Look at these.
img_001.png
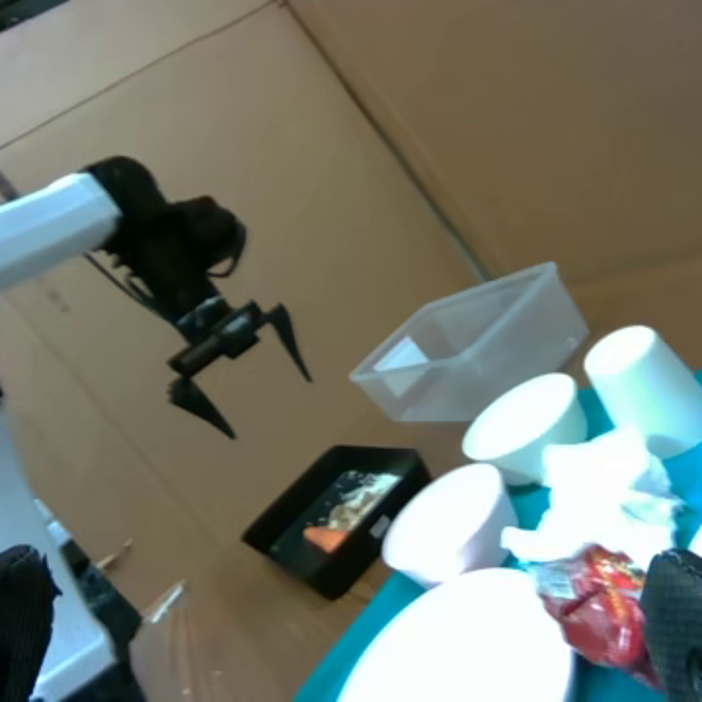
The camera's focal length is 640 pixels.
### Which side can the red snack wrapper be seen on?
Right.

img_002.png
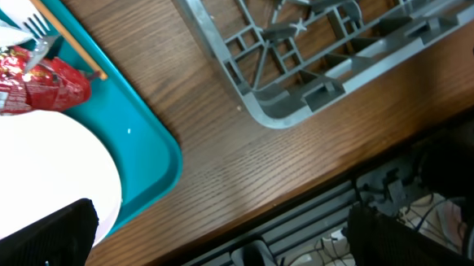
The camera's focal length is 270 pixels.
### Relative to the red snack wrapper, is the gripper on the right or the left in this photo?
Right.

